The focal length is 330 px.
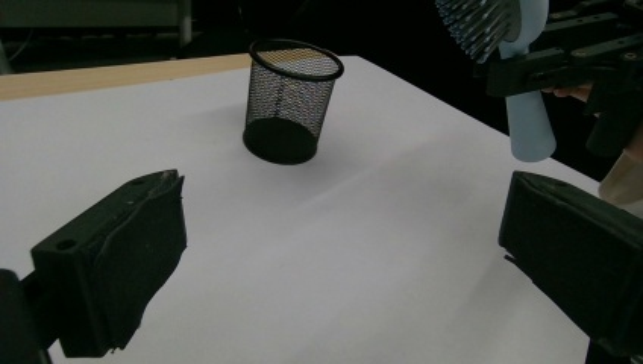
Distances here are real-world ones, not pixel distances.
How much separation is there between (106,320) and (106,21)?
1.801 m

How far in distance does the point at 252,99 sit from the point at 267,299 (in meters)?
0.185

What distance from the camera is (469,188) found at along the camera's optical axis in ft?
1.285

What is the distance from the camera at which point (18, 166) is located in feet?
0.851

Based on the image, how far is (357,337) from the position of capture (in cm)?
21.9

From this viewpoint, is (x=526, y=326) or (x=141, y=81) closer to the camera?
(x=526, y=326)

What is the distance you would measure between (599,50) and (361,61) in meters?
0.504

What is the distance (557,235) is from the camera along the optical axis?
0.242 ft

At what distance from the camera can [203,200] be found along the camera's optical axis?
27.8 cm

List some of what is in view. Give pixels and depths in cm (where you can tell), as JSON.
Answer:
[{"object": "mesh cup", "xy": [293, 99]}, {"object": "hairbrush", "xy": [523, 106], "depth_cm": 22.8}]

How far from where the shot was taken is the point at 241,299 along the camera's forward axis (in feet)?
0.722

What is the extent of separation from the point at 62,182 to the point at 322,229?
210mm

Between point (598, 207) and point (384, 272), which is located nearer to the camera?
point (598, 207)

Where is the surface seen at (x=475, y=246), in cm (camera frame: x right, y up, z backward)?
(14.8, -6.2, -31.6)

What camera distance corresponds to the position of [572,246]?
0.071m

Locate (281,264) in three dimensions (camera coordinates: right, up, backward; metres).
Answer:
(-0.030, -0.062, -0.248)

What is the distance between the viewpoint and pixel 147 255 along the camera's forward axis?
7.3cm

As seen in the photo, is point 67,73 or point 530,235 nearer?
point 530,235
